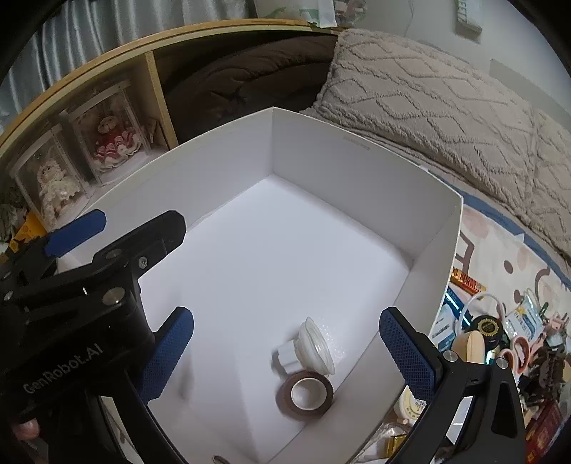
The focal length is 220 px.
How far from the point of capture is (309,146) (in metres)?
0.264

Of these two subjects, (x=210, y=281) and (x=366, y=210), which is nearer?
(x=210, y=281)

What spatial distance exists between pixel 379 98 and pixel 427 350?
575 millimetres

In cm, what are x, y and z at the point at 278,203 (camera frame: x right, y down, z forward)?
(-1.3, -6.0, 30.7)

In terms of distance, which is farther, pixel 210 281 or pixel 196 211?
pixel 196 211

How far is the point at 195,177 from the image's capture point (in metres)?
0.233

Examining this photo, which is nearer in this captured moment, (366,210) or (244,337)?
(244,337)

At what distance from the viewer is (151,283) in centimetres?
22.5

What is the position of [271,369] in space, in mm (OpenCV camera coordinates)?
(-15, 115, 182)

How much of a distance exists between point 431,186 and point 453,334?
164 millimetres

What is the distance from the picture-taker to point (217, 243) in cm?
26.3

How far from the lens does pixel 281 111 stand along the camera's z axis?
254mm

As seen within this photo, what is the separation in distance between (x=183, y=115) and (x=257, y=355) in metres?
0.450

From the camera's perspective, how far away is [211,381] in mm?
172

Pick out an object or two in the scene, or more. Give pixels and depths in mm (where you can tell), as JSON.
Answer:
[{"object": "cap", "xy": [307, 346], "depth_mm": 165}, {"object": "patterned mat", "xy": [500, 246]}, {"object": "white box", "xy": [360, 186], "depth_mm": 252}]

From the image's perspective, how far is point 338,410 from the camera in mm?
125

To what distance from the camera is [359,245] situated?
269mm

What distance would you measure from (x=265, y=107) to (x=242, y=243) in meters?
0.359
